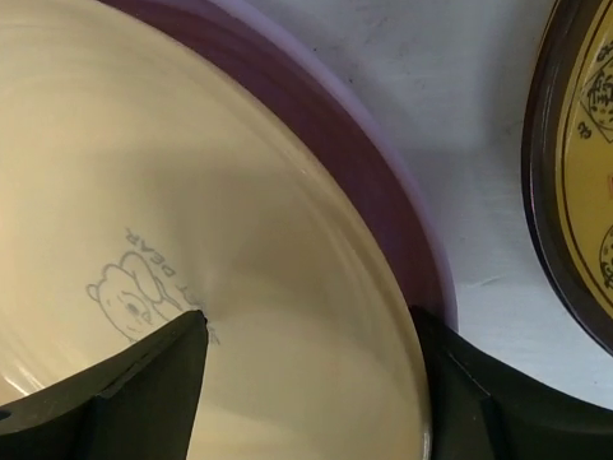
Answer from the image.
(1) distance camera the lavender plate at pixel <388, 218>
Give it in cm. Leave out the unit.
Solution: 13.6
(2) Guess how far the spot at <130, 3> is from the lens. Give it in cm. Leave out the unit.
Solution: 12.9
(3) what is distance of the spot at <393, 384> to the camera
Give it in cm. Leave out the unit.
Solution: 13.0
